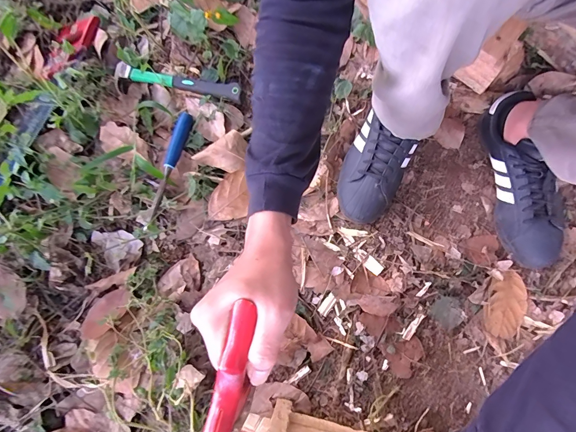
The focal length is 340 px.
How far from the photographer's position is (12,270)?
587 millimetres

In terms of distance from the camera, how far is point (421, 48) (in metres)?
0.237

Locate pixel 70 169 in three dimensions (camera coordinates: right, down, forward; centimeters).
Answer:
(-38.9, -8.3, 63.9)

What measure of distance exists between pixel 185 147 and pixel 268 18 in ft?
1.165

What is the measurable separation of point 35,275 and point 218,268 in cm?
29.1

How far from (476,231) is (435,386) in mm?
257

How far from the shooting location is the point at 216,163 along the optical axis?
1.962 feet

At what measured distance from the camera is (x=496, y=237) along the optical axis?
0.542 metres

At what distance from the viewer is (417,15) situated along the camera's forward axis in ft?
0.671

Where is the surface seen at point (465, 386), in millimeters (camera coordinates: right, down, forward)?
(275, 263, 497)

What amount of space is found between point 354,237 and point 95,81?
547mm

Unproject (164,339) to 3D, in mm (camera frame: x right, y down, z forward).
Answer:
(-173, 175, 486)

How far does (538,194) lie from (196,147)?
1.855 ft

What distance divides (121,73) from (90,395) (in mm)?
561

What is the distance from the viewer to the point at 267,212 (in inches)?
11.68

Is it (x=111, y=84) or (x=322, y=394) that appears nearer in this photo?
(x=322, y=394)

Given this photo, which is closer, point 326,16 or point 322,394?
point 326,16

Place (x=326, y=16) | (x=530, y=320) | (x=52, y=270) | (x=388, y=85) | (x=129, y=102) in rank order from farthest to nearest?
(x=129, y=102) → (x=52, y=270) → (x=530, y=320) → (x=388, y=85) → (x=326, y=16)

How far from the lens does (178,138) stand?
62.1 cm

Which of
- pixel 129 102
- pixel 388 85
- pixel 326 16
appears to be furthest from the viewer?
pixel 129 102

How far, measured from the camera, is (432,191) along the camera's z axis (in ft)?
1.887

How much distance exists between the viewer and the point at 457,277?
53.1cm

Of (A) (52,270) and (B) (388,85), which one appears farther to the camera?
(A) (52,270)
